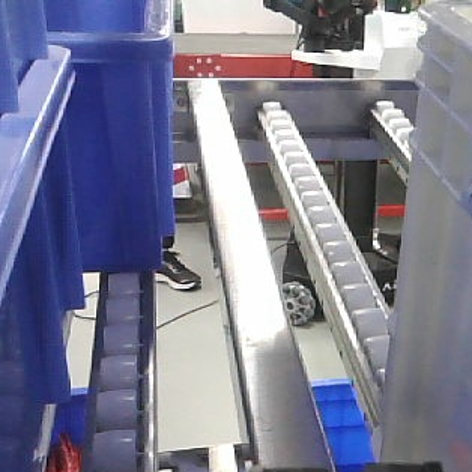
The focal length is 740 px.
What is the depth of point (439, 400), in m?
0.317
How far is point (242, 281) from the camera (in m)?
0.503
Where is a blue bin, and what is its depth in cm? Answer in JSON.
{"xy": [118, 41], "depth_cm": 47.0}
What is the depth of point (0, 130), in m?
0.296
